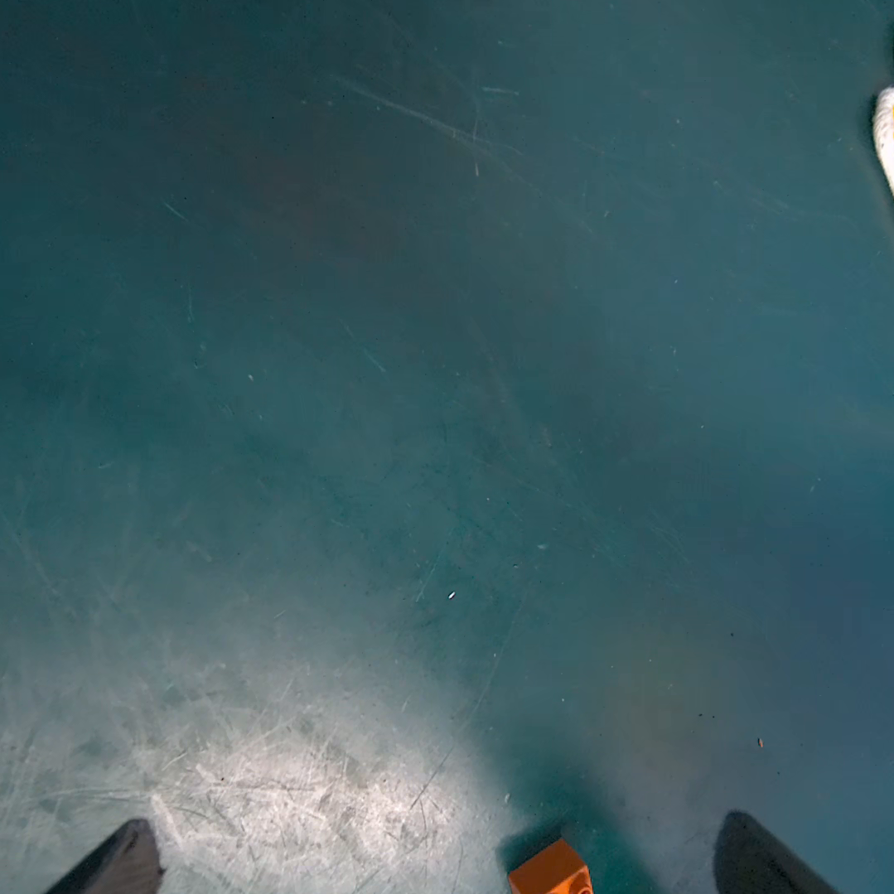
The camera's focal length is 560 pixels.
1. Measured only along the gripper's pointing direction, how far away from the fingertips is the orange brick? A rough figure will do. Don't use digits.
eight centimetres
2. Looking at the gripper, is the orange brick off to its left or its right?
right
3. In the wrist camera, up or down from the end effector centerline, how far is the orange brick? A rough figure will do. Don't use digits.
down by seventeen centimetres
